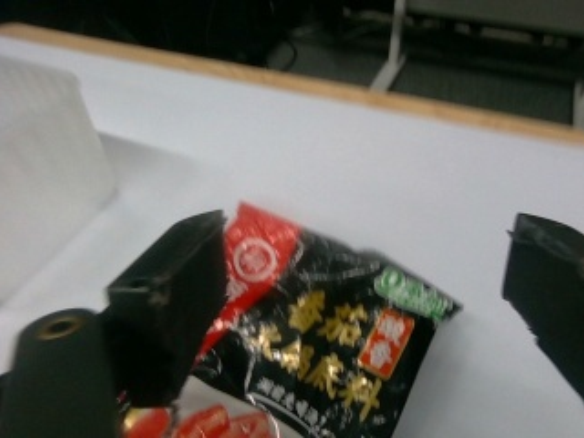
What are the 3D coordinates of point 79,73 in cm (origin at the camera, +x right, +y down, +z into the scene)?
(-23.7, -16.3, 46.5)

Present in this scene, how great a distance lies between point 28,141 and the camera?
23.7 centimetres

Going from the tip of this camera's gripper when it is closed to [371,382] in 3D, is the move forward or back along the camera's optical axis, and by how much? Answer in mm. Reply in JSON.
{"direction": "forward", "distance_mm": 72}

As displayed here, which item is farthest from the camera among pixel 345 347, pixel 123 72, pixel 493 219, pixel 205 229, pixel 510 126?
pixel 123 72

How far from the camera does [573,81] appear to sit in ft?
5.056

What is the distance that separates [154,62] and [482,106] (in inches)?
52.96

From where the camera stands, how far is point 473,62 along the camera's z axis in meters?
1.679

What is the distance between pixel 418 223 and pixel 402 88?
143.8 centimetres

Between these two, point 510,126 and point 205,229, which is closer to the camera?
point 205,229

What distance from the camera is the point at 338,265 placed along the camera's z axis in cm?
23.1

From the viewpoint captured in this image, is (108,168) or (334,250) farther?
(108,168)

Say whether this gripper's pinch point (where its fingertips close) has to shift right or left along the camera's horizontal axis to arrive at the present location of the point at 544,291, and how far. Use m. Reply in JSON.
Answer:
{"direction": "right", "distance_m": 0.034}

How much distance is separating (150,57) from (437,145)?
1.185ft

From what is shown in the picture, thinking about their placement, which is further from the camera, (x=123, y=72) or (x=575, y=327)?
(x=123, y=72)

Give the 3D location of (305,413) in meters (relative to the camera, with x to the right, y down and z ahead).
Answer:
(0.007, 0.089, 0.182)

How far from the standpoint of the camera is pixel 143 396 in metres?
0.073

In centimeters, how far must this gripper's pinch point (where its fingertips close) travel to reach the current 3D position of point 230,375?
12.2

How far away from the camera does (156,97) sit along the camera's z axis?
0.420m

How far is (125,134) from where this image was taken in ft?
1.246

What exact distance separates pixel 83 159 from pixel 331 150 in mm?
188

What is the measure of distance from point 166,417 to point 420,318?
5.02 inches

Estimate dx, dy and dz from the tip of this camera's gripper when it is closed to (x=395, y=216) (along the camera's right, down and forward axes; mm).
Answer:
(58, -8, 178)

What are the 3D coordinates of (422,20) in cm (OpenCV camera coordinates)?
(64.8, -98.2, 190.7)

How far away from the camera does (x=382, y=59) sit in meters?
1.733

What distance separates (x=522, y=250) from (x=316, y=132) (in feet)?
0.965

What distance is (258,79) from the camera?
0.461m

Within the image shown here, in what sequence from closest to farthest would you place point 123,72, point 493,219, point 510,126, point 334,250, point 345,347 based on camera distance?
point 345,347 < point 334,250 < point 493,219 < point 510,126 < point 123,72
